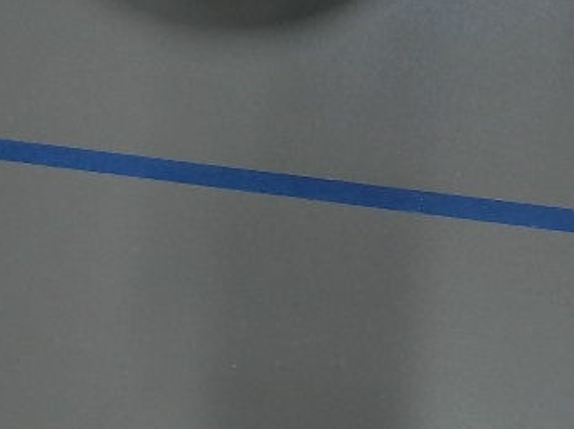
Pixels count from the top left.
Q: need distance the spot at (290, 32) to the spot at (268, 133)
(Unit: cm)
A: 4.7 cm
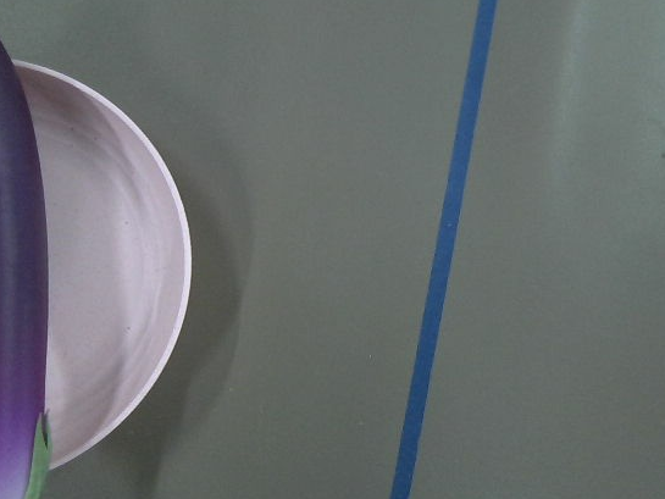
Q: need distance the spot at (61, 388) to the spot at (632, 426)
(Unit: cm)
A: 30.6 cm
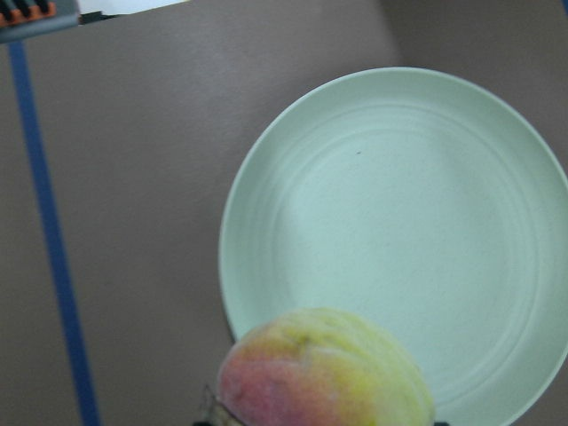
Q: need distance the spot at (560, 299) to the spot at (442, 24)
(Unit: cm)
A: 21.0 cm
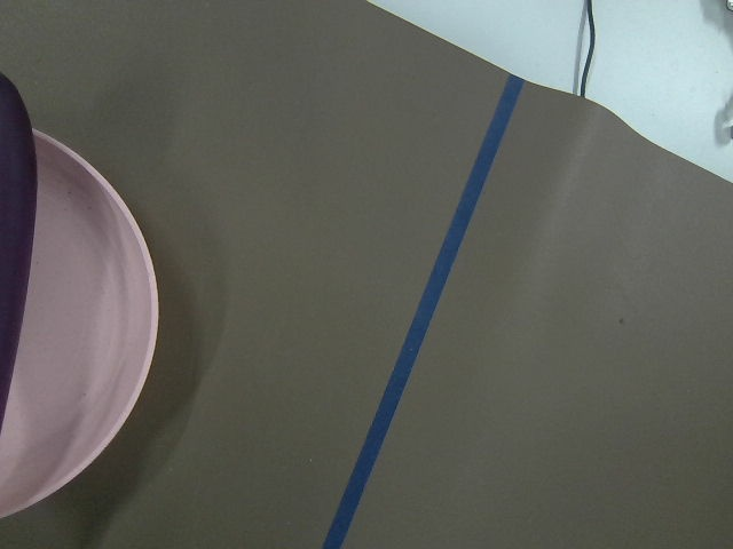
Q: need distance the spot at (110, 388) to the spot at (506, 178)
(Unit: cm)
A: 25.3 cm
